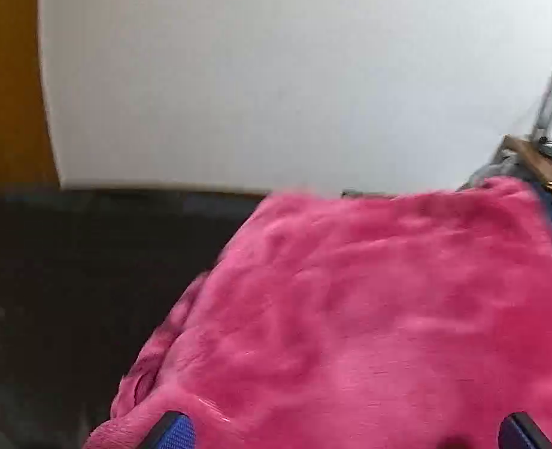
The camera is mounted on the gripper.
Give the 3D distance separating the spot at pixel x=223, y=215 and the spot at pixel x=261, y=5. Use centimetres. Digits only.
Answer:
110.8
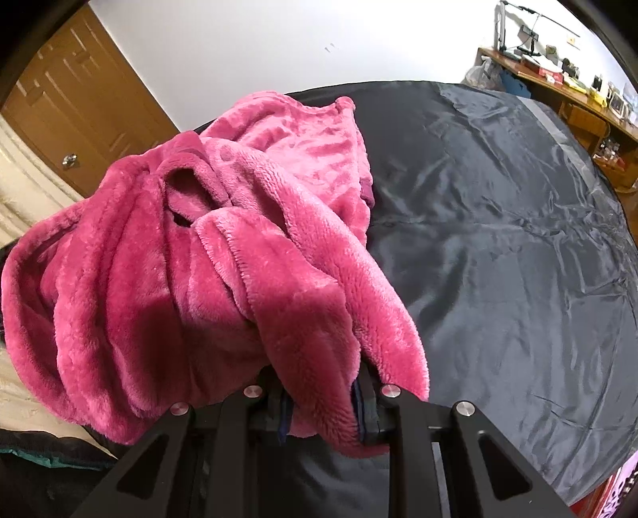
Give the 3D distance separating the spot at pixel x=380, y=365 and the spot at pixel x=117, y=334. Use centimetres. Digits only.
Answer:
11.3
